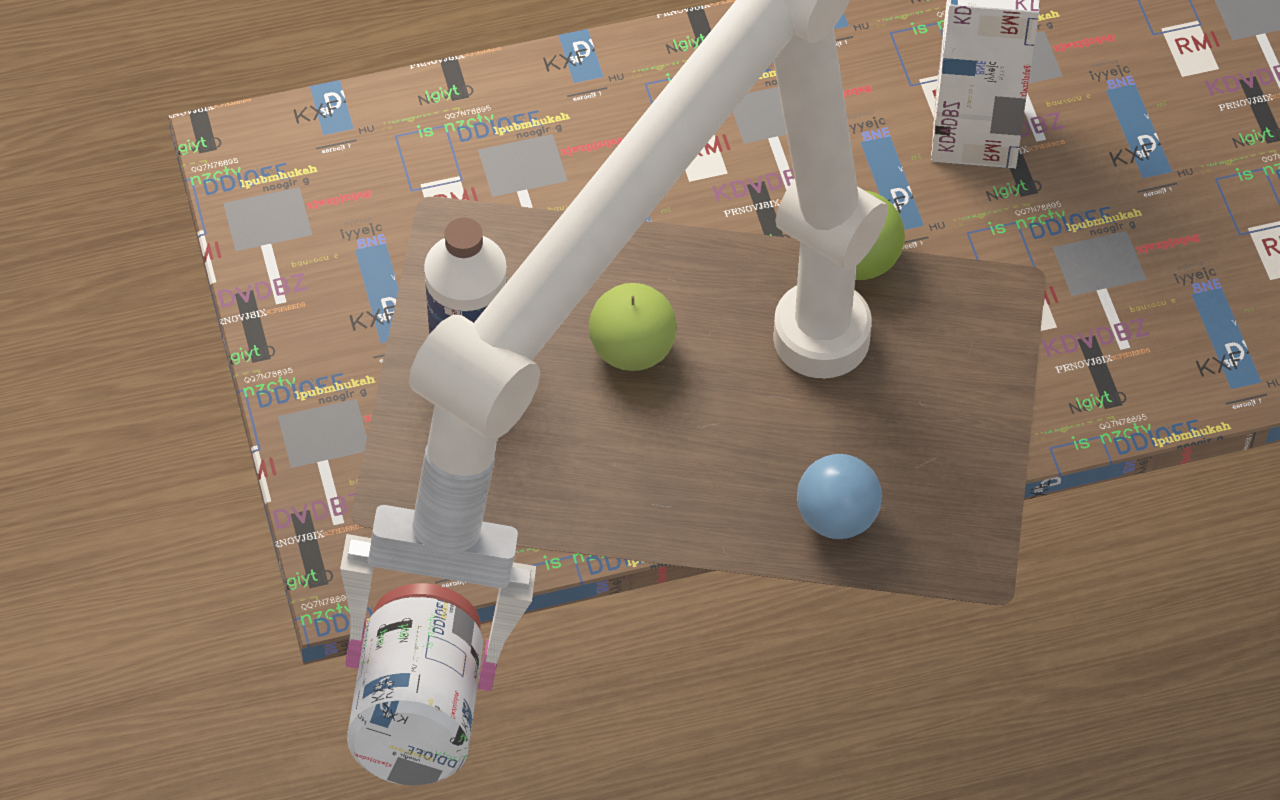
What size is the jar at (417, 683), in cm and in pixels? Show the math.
True span ≈ 14.8 cm
Opposite edges: (401, 783), (434, 584)
Span in the image = sqrt((434 - 401)^2 + (783 - 584)^2) = 202 px
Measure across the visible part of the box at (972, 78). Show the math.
True span ≈ 7.4 cm
Opposite edges: (938, 75), (1027, 85)
Span in the image = sqrt((1027 - 938)^2 + (85 - 75)^2) = 90 px
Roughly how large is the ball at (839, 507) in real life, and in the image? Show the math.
True span ≈ 6.6 cm
Opposite edges: (839, 454), (839, 538)
Span in the image = 538 - 454 = 84 px
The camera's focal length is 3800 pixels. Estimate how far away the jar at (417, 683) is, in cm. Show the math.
Distance = focal length * true span / span in the image = 3800 * 14.8 / 202 = 278.4 cm
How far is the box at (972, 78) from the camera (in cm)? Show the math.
Distance = focal length * true span / span in the image = 3800 * 7.4 / 90 = 312.4 cm
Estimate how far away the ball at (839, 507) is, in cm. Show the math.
Distance = focal length * true span / span in the image = 3800 * 6.6 / 84 = 298.6 cm
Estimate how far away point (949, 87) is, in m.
3.123
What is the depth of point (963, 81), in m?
3.115
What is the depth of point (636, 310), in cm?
304.7
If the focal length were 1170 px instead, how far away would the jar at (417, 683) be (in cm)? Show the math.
Distance = focal length * true span / span in the image = 1170 * 14.8 / 202 = 85.7 cm
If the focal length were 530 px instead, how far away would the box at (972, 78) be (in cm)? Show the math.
Distance = focal length * true span / span in the image = 530 * 7.4 / 90 = 43.6 cm
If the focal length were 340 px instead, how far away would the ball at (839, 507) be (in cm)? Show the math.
Distance = focal length * true span / span in the image = 340 * 6.6 / 84 = 26.7 cm
